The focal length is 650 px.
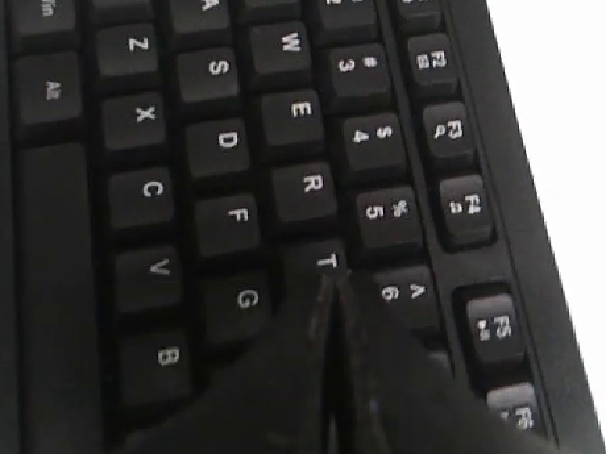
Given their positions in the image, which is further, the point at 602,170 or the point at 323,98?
the point at 602,170

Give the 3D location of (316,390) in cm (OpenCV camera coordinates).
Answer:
(0.2, 1.9, 7.8)

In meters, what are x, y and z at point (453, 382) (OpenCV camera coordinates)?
(0.018, 0.019, 0.081)

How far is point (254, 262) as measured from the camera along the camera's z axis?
0.153 m

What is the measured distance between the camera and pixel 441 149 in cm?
15.7

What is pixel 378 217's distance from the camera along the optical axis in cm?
15.4

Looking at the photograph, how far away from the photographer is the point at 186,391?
0.479 feet

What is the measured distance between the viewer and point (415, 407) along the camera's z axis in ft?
0.239

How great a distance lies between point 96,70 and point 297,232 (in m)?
0.064

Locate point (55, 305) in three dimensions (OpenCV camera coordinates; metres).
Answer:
(-0.055, 0.017, 0.150)

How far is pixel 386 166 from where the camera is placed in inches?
6.17

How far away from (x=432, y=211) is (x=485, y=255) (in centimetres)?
1.6

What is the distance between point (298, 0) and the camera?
0.544ft

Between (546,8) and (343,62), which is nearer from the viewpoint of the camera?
(343,62)

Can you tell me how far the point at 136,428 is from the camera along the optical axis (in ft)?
0.477

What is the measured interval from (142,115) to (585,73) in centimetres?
12.8

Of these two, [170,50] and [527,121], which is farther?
[527,121]

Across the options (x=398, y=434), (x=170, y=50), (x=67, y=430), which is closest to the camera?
(x=398, y=434)

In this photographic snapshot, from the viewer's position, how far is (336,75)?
0.530ft

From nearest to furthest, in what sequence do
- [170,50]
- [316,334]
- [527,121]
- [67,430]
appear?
1. [316,334]
2. [67,430]
3. [170,50]
4. [527,121]

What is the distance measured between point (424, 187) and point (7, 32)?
0.114 meters

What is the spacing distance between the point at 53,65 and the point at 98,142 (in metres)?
0.023

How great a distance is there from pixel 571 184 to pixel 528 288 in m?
0.045
